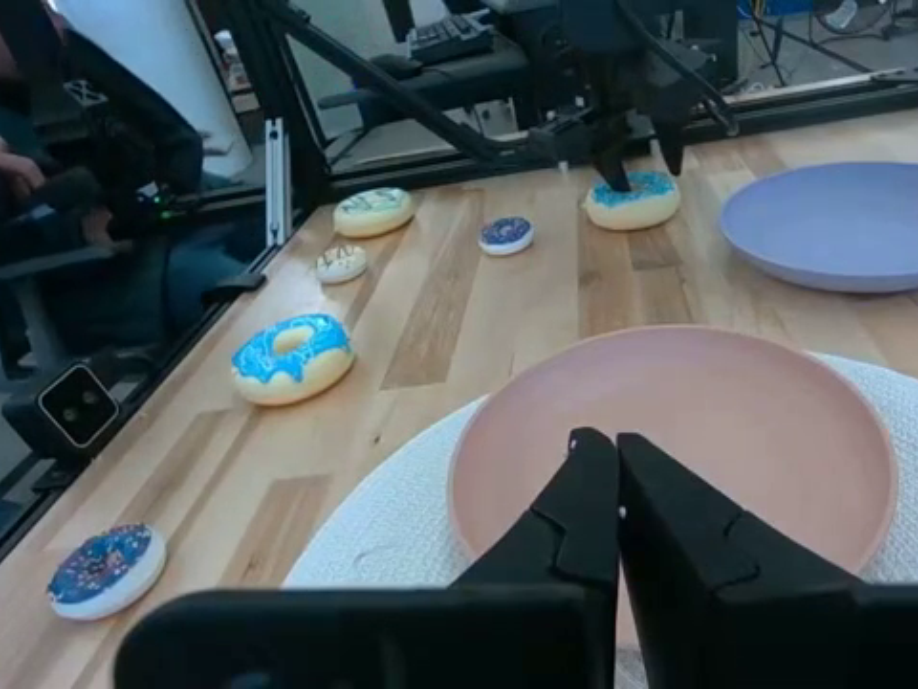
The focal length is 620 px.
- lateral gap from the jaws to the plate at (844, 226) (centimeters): 21.7 right
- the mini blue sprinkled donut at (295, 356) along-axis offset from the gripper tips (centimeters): 28.2
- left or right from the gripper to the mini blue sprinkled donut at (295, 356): left
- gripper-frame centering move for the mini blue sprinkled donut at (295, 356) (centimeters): 17.7 left; 9.0 down
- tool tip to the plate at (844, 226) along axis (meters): 0.383
